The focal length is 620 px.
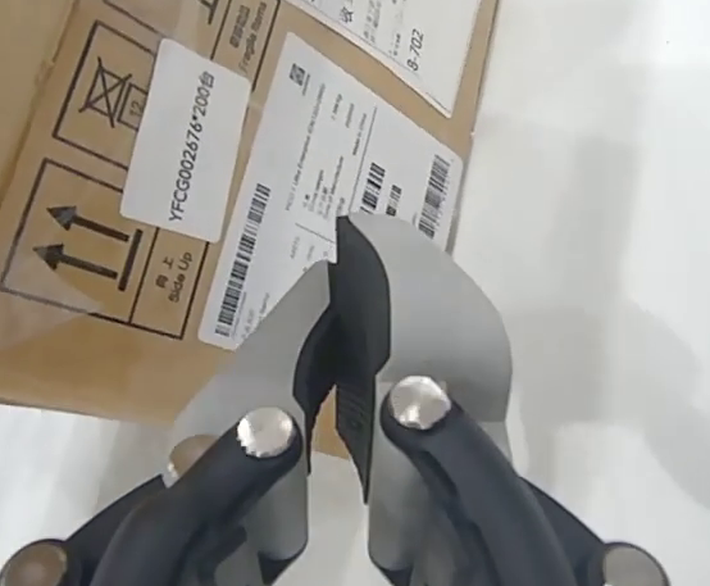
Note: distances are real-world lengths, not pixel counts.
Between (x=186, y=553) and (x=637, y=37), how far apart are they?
8.47 inches

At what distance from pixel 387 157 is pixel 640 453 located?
0.404ft

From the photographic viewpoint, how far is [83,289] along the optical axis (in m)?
0.15

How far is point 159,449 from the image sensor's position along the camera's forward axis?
1.220 feet

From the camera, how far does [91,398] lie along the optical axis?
159 mm

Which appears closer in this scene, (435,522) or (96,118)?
(435,522)

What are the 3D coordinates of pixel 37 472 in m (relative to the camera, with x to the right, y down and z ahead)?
(-0.250, 0.145, 0.491)

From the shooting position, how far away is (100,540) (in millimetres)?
79

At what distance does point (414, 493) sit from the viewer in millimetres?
84

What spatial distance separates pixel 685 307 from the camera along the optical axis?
0.18 metres

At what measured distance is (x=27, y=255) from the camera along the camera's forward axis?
14.2 centimetres

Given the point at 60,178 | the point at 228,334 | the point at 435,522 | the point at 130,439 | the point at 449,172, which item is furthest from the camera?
the point at 130,439

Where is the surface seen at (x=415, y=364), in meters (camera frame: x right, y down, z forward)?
(0.008, 0.012, 0.093)

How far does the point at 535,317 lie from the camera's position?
8.42 inches

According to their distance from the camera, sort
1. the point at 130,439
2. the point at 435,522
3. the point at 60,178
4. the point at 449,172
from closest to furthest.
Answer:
1. the point at 435,522
2. the point at 60,178
3. the point at 449,172
4. the point at 130,439

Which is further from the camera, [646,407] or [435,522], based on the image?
[646,407]

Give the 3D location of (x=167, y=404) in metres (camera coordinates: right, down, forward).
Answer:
(-0.053, 0.033, 0.173)

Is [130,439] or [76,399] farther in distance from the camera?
[130,439]

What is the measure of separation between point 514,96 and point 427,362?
7.12 inches

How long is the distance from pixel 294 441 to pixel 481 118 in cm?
20.1

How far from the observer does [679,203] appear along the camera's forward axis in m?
0.19

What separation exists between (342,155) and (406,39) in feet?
0.18

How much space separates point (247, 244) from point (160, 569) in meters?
0.12
